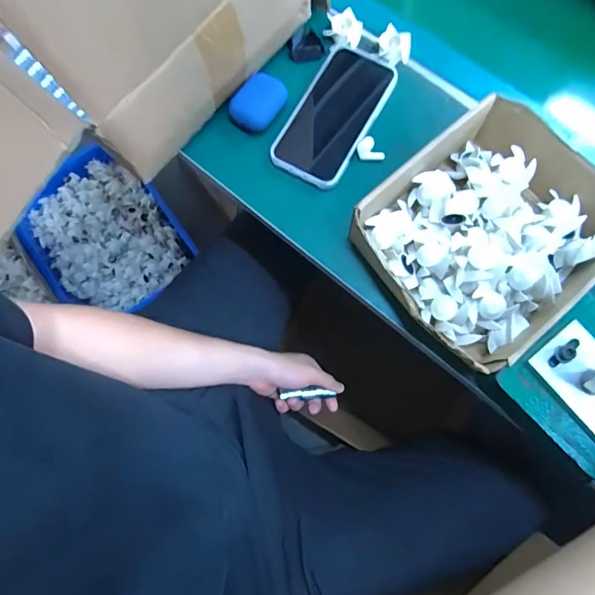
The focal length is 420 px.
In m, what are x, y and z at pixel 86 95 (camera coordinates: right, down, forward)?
(-0.164, -0.157, 0.342)

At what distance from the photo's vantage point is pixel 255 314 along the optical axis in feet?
1.855

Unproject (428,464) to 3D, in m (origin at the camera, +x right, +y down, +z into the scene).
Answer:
(0.174, 0.222, 0.533)

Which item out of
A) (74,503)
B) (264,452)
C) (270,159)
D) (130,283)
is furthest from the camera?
(130,283)

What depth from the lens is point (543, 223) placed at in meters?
0.410

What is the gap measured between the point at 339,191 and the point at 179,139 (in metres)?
0.178

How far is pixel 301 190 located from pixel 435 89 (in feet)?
0.664

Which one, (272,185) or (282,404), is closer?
(272,185)

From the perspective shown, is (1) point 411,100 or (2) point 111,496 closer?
(2) point 111,496

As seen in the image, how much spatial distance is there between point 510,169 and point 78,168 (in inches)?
43.89

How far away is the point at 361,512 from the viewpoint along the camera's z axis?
490mm

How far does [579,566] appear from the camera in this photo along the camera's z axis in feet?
0.972

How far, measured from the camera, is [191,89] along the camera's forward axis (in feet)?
1.336

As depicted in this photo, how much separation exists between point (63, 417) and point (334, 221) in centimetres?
31.7

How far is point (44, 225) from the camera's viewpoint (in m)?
1.103

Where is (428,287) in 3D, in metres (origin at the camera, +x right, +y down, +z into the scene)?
(0.132, -0.009, 0.412)

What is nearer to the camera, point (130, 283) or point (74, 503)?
point (74, 503)

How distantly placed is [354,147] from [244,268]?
226mm

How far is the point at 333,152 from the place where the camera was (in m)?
0.449

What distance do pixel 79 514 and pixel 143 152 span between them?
1.073ft

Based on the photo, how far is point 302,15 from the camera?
1.574ft

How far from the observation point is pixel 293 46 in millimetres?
509

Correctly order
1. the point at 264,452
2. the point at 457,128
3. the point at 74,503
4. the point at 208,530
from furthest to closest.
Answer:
the point at 264,452 > the point at 457,128 > the point at 208,530 > the point at 74,503
